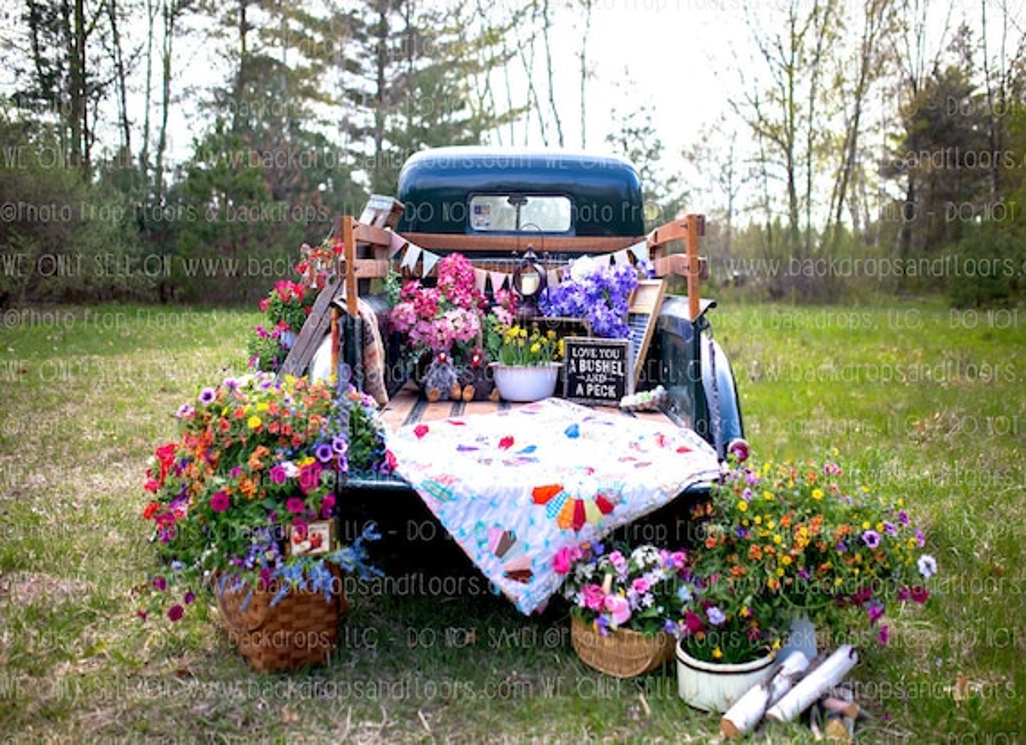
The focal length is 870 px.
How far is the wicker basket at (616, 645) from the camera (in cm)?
312.3
